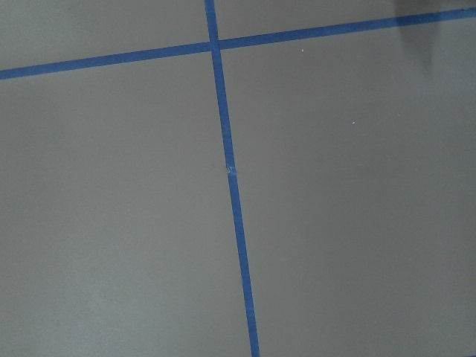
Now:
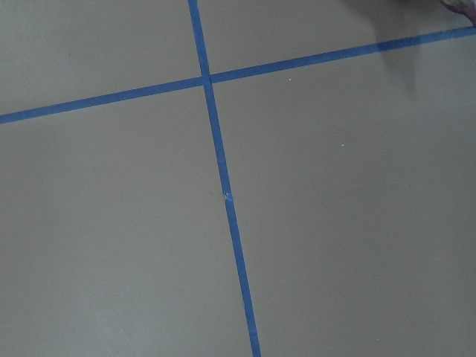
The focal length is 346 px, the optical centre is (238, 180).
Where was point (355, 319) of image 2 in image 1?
[353, 300]
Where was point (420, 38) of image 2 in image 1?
[441, 14]
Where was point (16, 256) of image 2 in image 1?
[6, 223]
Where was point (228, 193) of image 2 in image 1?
[232, 167]
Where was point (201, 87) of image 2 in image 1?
[209, 53]
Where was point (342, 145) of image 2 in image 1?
[352, 123]
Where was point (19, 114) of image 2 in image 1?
[13, 71]
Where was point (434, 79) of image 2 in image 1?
[452, 59]
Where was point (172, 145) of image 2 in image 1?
[176, 113]
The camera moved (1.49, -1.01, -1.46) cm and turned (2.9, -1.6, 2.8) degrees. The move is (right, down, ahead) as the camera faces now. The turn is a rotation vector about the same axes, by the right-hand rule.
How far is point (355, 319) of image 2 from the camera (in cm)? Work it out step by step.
In image 1: (353, 300)
Lens distortion: small
Corrected for the turn = (353, 300) rotated by (-2.9, 1.6, -2.8) degrees = (372, 315)
Disparity in x = 372 - 355 = 17 px
Pixels from centre = 372 - 238 = 134 px
Depth = (focal length * move right - pixels from centre * move ahead) / disparity = (346 * 1.49 - 134 * (-1.46)) / 17 = (515.54 - (-195.64)) / 17 = 711.18 / 17 = 41.8 cm
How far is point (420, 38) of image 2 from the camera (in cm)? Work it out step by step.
In image 1: (441, 14)
Lens distortion: small
Corrected for the turn = (441, 14) rotated by (-2.9, 1.6, -2.8) degrees = (441, 23)
Disparity in x = 441 - 420 = 21 px
Pixels from centre = 441 - 238 = 203 px
Depth = (focal length * move right - pixels from centre * move ahead) / disparity = (346 * 1.49 - 203 * (-1.46)) / 21 = (515.54 - (-296.38)) / 21 = 811.92 / 21 = 38.7 cm
